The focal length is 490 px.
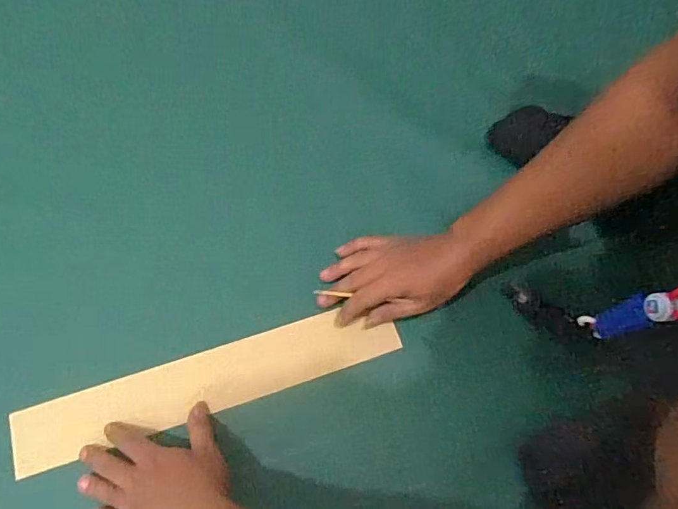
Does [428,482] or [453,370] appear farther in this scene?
[453,370]

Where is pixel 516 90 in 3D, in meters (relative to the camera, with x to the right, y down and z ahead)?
(0.228, -0.212, 0.655)

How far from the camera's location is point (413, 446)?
0.513 meters

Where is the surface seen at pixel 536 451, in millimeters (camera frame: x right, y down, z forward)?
(194, 194, 501)

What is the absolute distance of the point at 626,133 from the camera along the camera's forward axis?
1.307 ft

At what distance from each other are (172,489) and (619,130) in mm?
452

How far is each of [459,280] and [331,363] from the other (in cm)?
16.2

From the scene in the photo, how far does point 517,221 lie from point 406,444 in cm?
25.0

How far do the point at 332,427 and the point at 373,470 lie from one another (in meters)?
0.057

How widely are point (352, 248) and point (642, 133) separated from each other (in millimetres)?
288

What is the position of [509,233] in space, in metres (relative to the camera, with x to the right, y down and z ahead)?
(0.160, -0.019, 0.478)

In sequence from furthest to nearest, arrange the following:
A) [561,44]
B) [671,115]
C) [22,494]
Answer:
[561,44] > [22,494] > [671,115]

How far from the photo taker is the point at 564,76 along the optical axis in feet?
2.120

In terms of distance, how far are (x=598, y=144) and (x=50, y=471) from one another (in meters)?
0.590

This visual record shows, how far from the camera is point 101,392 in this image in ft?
1.629

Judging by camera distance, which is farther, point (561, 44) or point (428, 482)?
point (561, 44)

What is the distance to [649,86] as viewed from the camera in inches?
14.86

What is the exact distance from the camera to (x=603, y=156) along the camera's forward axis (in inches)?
16.25

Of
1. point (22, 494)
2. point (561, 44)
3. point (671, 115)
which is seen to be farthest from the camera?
point (561, 44)

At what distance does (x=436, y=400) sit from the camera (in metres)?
0.535

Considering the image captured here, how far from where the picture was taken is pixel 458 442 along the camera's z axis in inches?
20.25

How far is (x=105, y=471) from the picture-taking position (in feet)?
1.469

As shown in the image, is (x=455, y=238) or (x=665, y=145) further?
(x=455, y=238)
